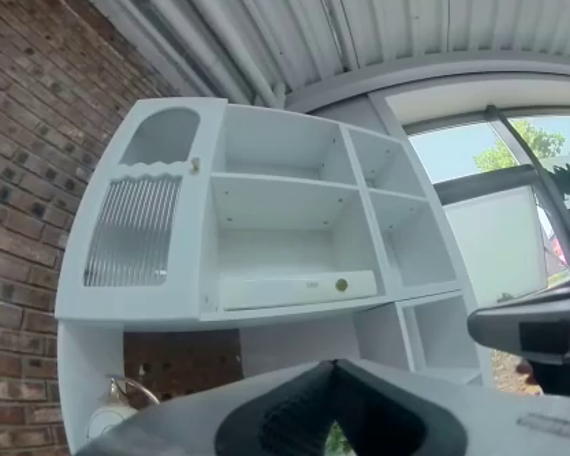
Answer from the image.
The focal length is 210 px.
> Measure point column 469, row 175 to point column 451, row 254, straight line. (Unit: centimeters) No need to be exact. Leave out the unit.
92
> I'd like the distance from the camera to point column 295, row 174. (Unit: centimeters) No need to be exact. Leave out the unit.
85
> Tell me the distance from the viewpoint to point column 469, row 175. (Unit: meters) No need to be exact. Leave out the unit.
0.98
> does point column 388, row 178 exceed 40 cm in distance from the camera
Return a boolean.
true
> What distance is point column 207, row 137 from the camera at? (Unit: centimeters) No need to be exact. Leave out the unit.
51
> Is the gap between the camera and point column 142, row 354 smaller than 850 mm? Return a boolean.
true
